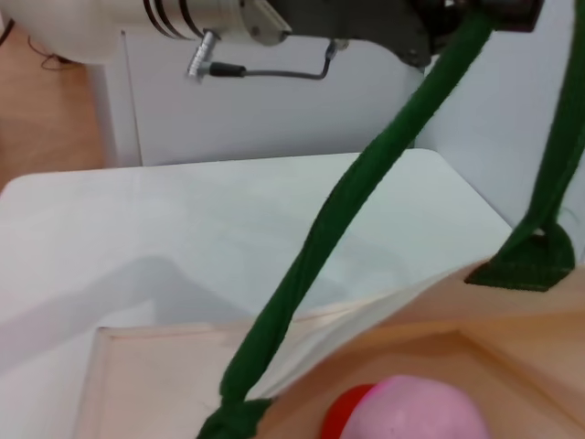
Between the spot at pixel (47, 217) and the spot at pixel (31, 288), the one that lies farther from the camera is the spot at pixel (47, 217).
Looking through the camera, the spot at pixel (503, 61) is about 0.63 meters away.
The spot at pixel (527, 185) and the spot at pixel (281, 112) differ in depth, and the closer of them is the spot at pixel (527, 185).
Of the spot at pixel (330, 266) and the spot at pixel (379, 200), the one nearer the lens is the spot at pixel (330, 266).
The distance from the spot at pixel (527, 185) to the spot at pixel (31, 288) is 0.52 meters.
